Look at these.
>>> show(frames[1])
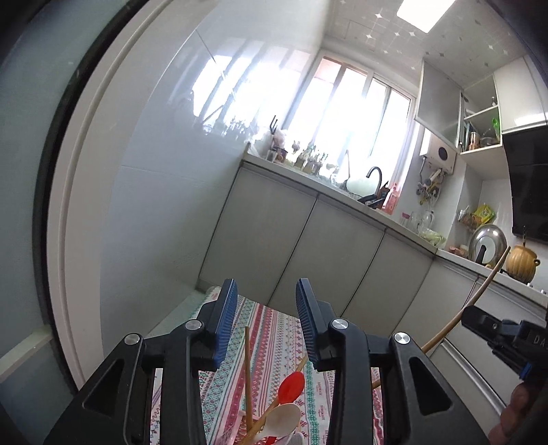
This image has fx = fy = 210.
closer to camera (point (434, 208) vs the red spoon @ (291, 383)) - The red spoon @ (291, 383).
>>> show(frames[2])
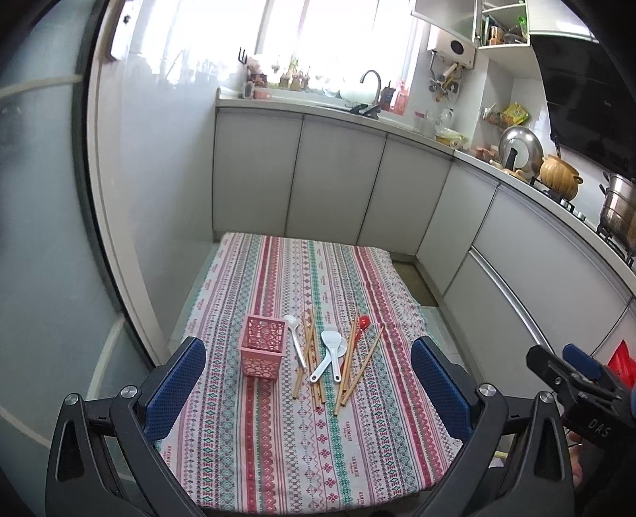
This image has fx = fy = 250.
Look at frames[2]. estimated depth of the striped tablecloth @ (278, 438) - 34.2 cm.
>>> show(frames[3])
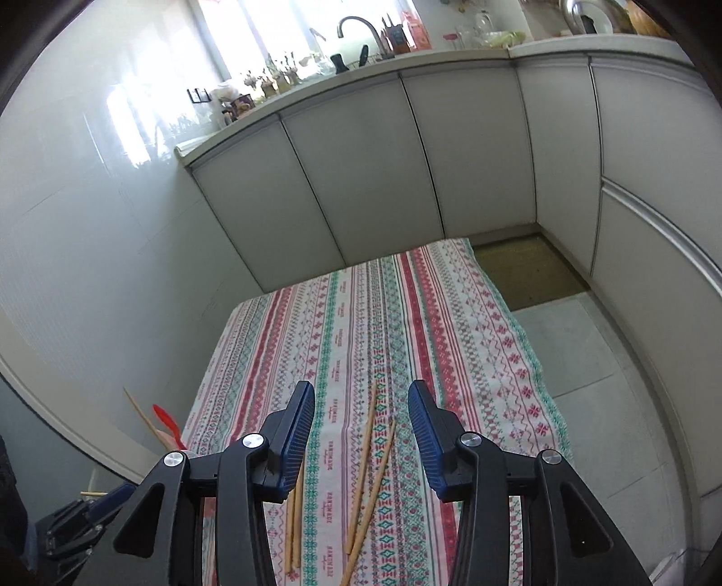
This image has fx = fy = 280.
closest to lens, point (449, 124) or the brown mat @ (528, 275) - Point (449, 124).
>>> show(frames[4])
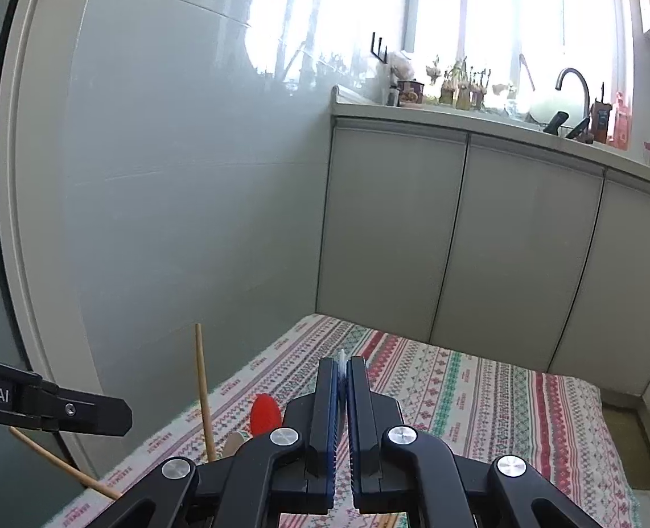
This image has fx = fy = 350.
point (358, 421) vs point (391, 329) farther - Point (391, 329).
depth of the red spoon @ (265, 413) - 20.7 cm.
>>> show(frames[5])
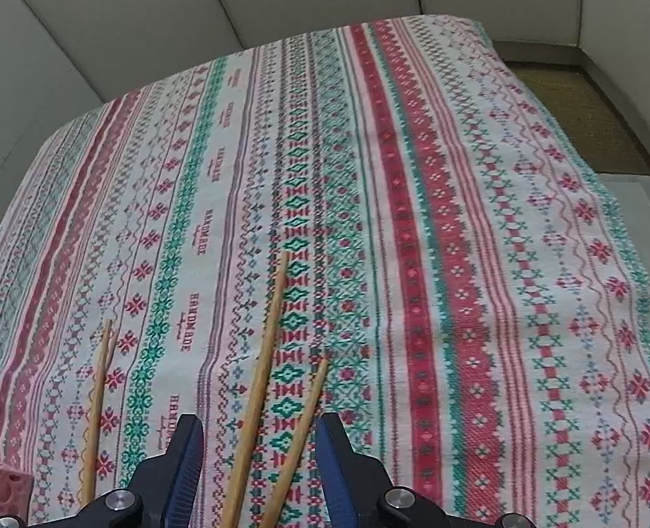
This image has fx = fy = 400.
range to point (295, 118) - 32.5 cm.
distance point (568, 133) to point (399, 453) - 80.3 cm.
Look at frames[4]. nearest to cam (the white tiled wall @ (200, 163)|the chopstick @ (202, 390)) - The chopstick.
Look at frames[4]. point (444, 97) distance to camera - 136.0 cm.
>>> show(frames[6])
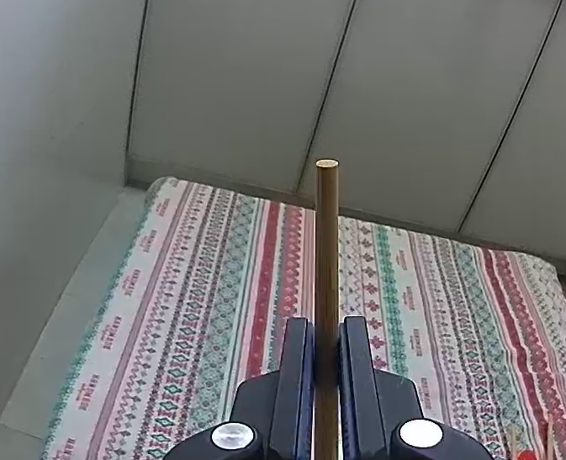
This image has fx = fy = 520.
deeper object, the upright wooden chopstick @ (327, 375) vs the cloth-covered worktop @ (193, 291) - The cloth-covered worktop.
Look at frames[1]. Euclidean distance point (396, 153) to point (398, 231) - 104.6 cm.
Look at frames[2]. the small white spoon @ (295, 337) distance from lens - 52.4 cm.
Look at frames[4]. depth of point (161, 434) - 35.9 cm.
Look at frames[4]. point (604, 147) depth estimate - 107.4 cm.
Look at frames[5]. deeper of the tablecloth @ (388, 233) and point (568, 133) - Point (568, 133).
